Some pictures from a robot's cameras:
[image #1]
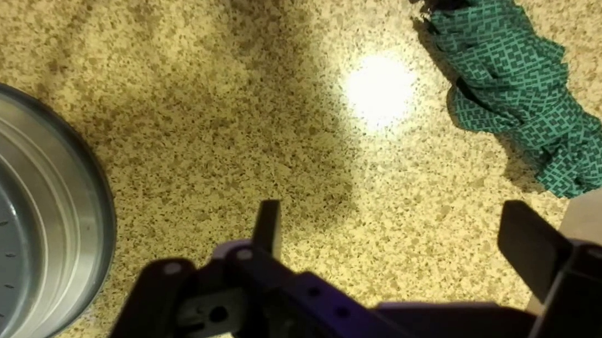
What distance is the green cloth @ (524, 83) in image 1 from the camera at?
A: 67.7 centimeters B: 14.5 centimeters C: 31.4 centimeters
C

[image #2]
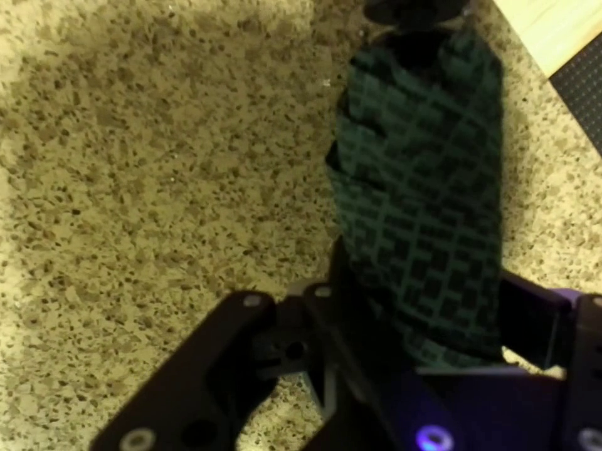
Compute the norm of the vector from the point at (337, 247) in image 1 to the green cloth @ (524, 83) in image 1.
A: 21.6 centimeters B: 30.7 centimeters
A

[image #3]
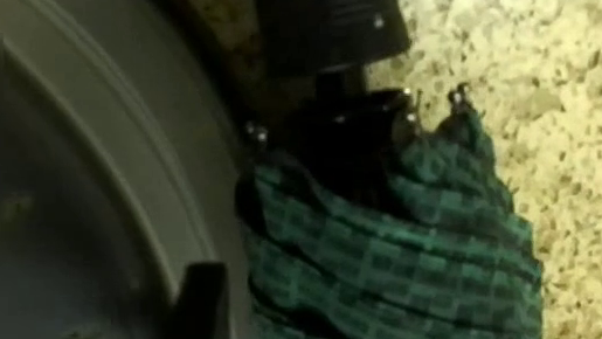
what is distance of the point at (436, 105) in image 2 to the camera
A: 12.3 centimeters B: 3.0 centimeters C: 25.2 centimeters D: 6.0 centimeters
A

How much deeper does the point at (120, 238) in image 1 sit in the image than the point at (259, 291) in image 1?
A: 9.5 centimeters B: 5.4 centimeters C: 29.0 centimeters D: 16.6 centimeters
C

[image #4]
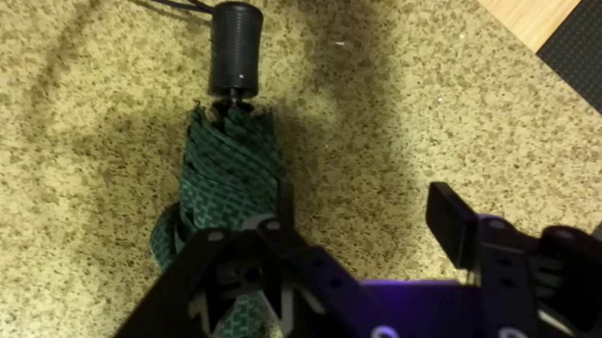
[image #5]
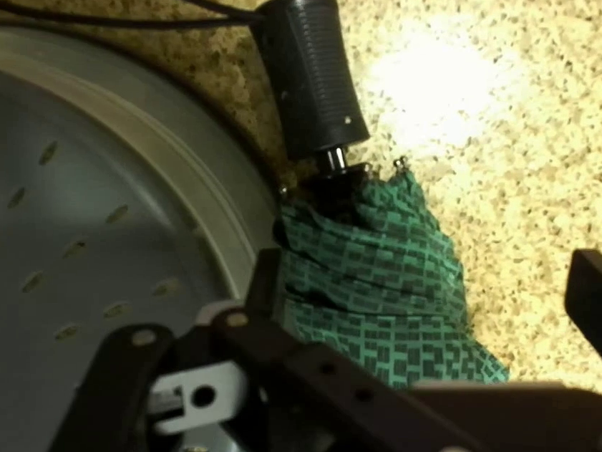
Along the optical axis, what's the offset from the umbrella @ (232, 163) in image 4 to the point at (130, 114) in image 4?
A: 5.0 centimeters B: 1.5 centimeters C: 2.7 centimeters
A

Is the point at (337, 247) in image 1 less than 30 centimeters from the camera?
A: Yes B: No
B

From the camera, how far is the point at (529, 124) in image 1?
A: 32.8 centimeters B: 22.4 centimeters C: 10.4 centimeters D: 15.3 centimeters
A

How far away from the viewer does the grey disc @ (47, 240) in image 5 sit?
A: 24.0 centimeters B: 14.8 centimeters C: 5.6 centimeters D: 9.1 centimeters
B

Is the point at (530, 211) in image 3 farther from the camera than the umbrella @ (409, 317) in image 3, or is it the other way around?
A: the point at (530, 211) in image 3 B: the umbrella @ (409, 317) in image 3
A

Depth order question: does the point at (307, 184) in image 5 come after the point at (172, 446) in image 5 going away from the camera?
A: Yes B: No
A

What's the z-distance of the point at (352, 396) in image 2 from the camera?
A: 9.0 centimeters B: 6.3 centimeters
A

